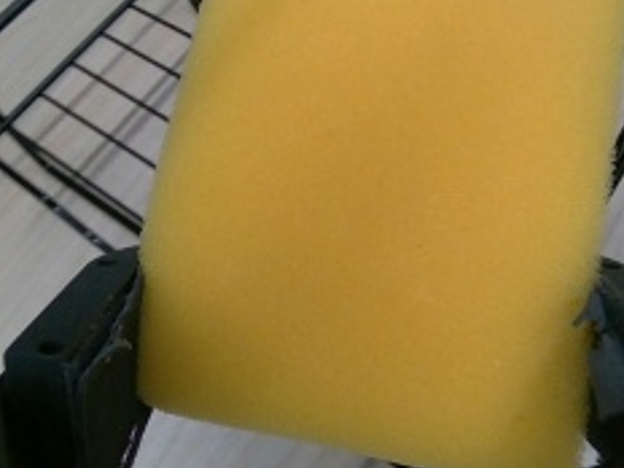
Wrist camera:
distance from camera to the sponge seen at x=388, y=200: 0.085 meters
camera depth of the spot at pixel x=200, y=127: 0.090 meters
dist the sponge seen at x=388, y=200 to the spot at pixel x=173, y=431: 0.151 meters
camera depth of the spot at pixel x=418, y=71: 0.088 meters
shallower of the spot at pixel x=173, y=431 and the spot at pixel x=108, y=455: the spot at pixel x=108, y=455
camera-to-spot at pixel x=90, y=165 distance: 0.255 meters
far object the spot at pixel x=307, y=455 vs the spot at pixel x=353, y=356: the spot at pixel x=307, y=455
